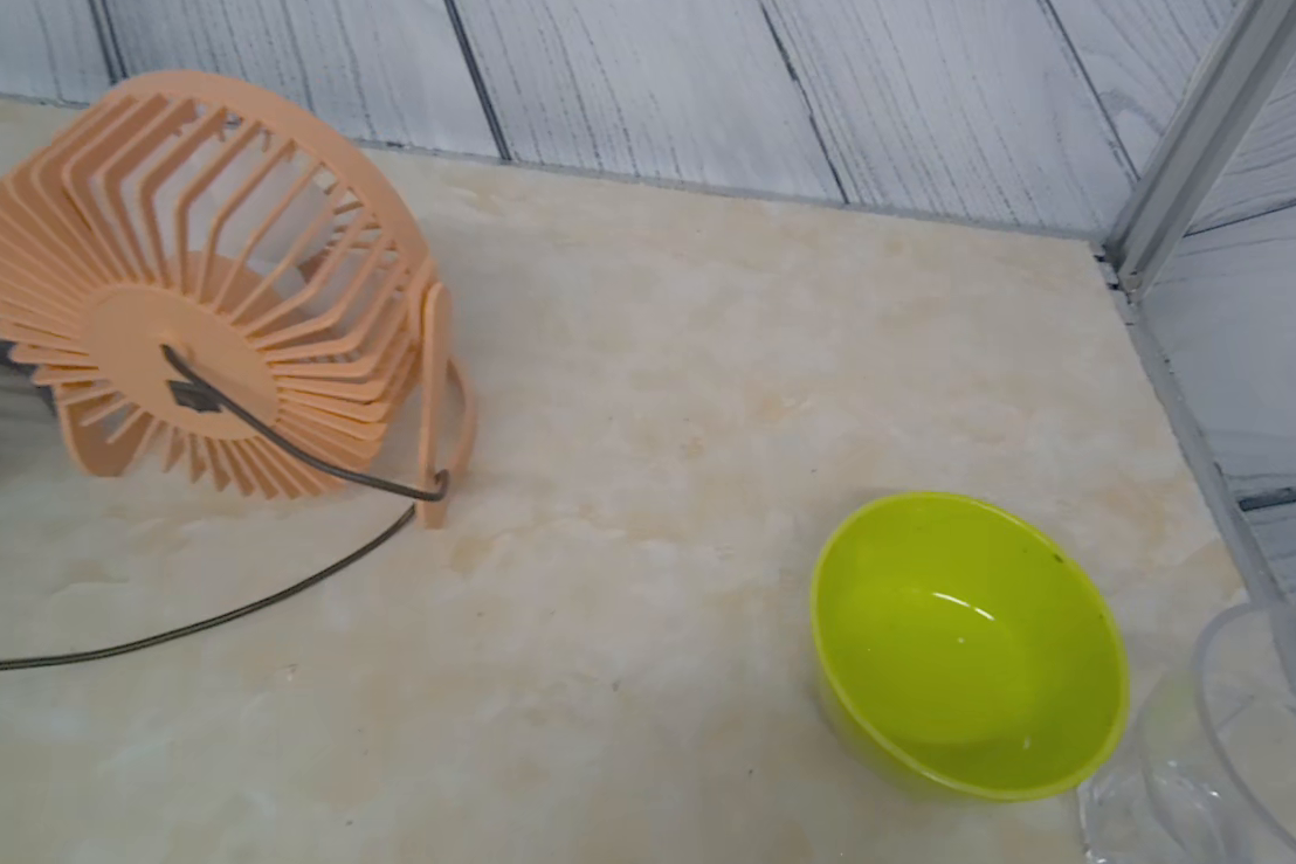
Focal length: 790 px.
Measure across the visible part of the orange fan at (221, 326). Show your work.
Actual size ~ 15.3 cm
Opposite edges: (62, 425), (409, 211)
Size in the image = sqrt((409 - 62)**2 + (425 - 211)**2) = 408 px
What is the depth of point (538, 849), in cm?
25.6
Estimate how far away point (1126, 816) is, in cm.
26.7
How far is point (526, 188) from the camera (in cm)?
46.7
